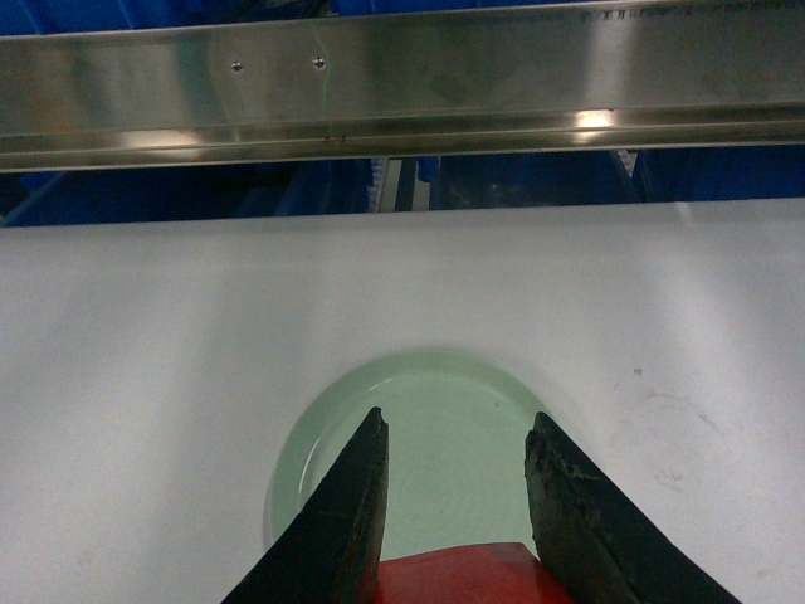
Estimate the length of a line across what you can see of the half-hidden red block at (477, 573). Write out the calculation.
Physical span ≈ 3.0 cm
Edge pixels: (379, 573), (547, 573)
Span in the image = 547 - 379 = 168 px
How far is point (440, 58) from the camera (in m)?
0.325
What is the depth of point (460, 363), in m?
0.352
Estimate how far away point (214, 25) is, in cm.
32.2
